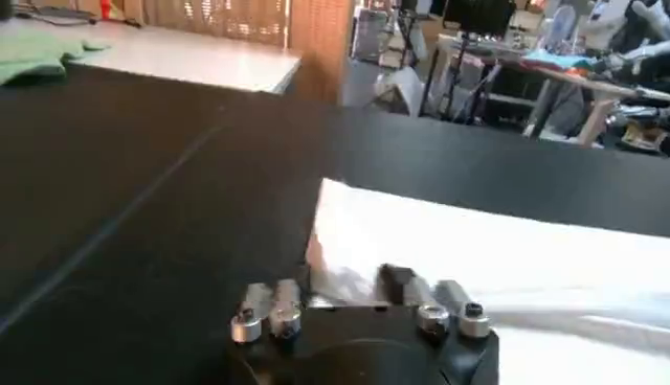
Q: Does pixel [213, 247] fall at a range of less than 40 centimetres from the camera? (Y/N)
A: Y
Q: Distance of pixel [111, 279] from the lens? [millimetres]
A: 199 millimetres
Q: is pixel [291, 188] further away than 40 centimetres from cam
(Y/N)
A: N
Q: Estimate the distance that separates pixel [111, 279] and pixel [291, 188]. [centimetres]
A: 15.4 centimetres
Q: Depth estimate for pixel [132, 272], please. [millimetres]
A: 205 millimetres
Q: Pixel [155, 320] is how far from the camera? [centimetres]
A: 18.1 centimetres
